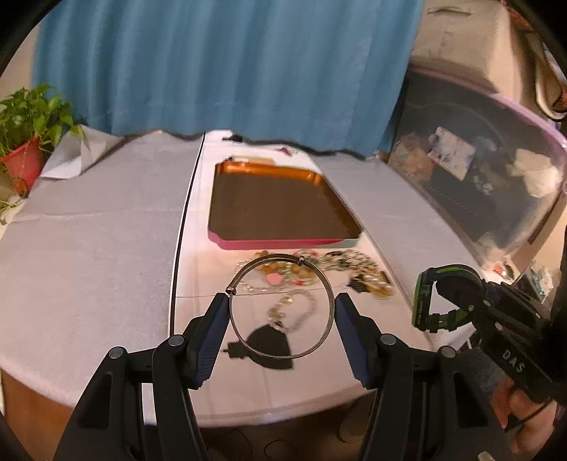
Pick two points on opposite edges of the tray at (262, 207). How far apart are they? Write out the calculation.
True size ≈ 26.0 cm
Edges: (211, 203), (352, 217)
Size in pixels = √((352 - 211)² + (217 - 203)²) = 142 px
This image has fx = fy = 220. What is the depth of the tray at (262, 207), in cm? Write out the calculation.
Distance = focal length · true size / size in pixels = 220 · 26.0 / 142 = 40.3 cm
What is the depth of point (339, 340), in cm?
22.7
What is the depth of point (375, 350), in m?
0.070
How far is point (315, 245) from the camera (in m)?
0.328
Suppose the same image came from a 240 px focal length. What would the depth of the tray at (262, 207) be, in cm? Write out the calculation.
Distance = focal length · true size / size in pixels = 240 · 26.0 / 142 = 43.9 cm
